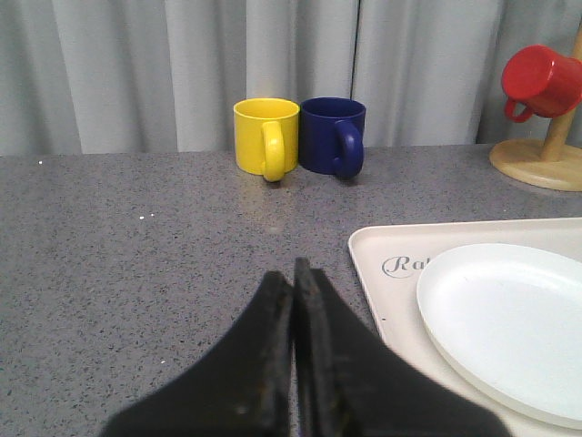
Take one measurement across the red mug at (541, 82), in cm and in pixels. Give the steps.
True size ≈ 8.2 cm
Endpoints: (541, 45), (541, 116)
Apparent size = 116 - 45 = 71 px
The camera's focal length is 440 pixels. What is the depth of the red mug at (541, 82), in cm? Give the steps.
Depth = focal length · true size / apparent size = 440 · 8.2 / 71 = 50.8 cm
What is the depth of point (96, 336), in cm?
34.8
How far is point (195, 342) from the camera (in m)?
0.34
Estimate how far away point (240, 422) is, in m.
0.06
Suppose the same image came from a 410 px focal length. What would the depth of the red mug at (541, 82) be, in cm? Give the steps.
Depth = focal length · true size / apparent size = 410 · 8.2 / 71 = 47.4 cm
